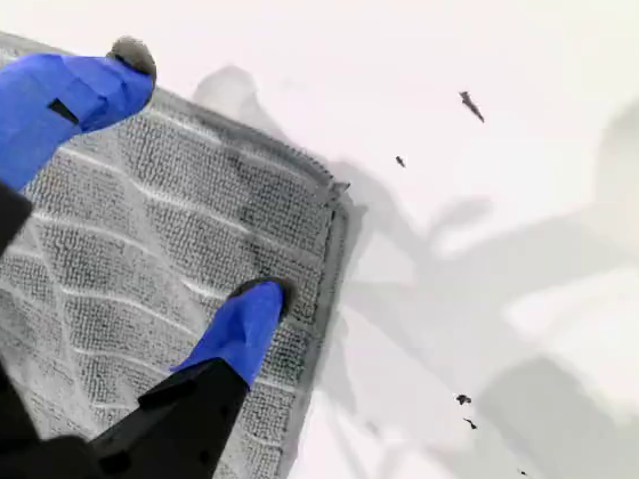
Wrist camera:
pixel (381, 78) z-depth: 120 millimeters
depth of pixel (426, 448): 160 millimeters
3D dist pixel (381, 78) to pixel (185, 7): 52 millimeters
